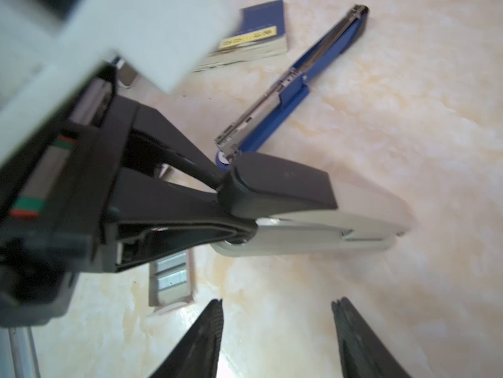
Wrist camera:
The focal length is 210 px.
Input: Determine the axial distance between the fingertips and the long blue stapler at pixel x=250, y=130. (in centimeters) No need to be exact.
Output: 19 cm
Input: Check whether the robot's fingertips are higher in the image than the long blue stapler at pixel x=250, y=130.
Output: no
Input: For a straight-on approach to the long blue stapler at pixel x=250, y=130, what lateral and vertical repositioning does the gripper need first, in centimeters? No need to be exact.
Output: 3 cm to the left, then 3 cm up
